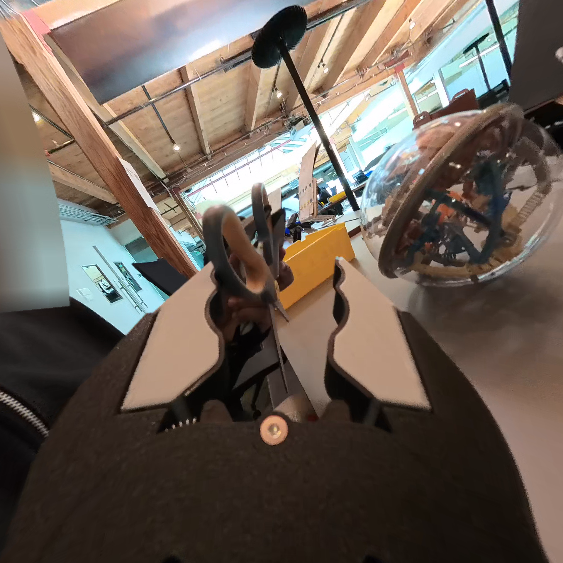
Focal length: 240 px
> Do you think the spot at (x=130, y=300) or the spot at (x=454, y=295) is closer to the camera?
The spot at (x=454, y=295)
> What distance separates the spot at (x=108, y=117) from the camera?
About 310.6 cm
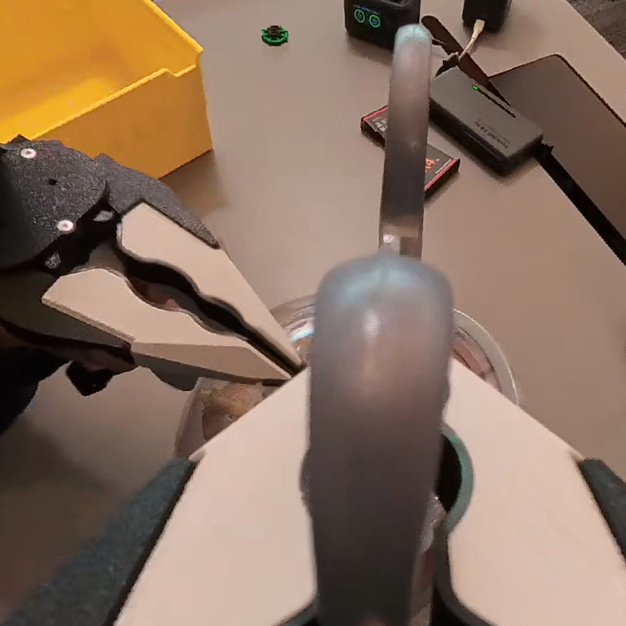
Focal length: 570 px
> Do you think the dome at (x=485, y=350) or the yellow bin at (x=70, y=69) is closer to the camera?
The dome
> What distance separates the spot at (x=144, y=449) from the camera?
About 45.0 cm
